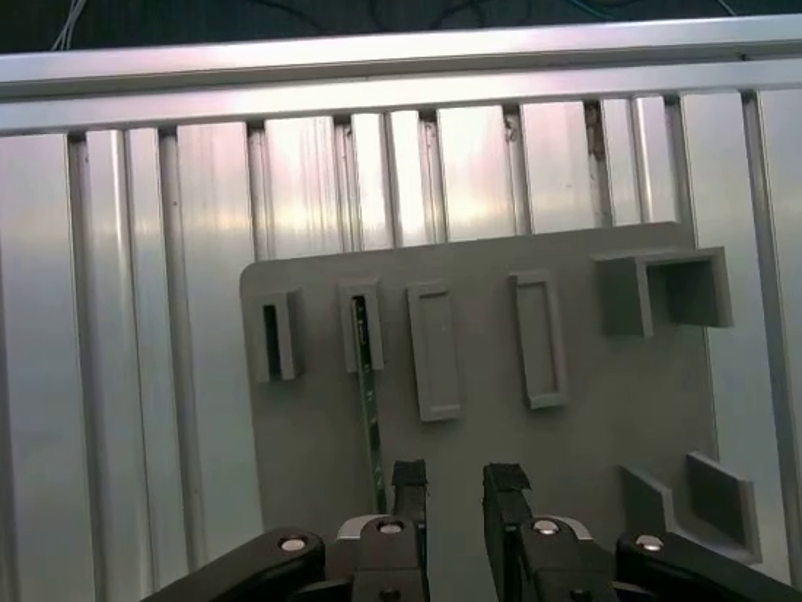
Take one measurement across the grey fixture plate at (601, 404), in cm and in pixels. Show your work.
True span ≈ 20.7 cm
Edge pixels: (255, 441), (711, 397)
Span in the image = sqrt((711 - 255)^2 + (441 - 397)^2) = 458 px
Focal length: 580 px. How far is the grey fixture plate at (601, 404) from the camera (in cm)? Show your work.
Depth = focal length * true span / span in the image = 580 * 20.7 / 458 = 26.2 cm
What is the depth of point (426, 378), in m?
0.246
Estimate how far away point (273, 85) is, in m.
0.269
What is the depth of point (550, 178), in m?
0.272
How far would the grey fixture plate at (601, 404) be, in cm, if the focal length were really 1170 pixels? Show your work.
Depth = focal length * true span / span in the image = 1170 * 20.7 / 458 = 52.9 cm
